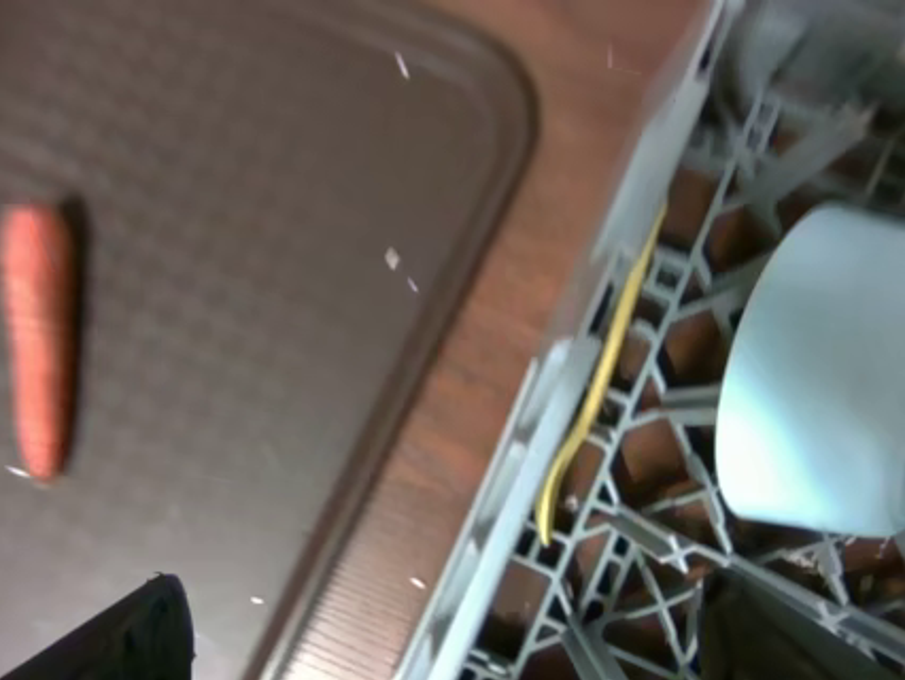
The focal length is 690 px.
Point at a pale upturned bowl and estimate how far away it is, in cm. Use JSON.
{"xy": [852, 370], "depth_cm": 20.1}
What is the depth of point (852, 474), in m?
0.207
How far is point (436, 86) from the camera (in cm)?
33.2
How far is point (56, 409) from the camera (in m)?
0.323
